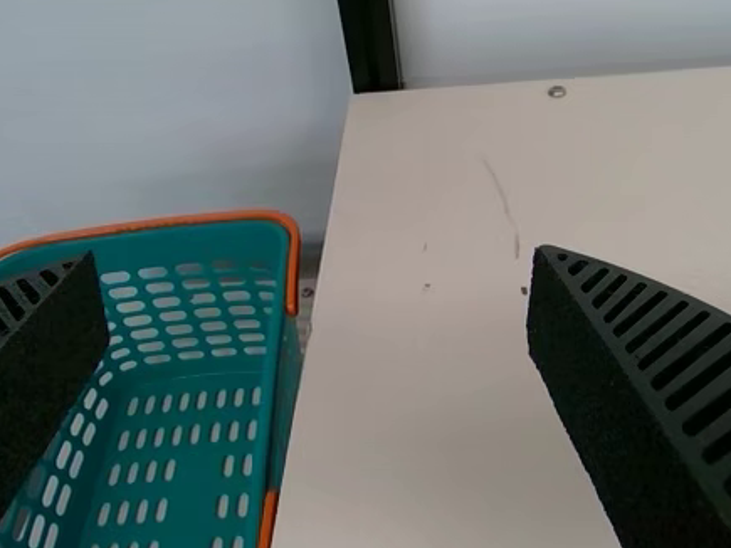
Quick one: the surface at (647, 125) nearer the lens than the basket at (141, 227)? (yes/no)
Yes
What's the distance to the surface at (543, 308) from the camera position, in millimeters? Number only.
121
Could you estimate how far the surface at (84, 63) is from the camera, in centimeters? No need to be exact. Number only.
61
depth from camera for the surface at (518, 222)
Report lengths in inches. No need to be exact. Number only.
17
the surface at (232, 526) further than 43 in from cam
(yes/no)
No
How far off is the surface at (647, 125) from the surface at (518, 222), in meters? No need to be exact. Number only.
0.14
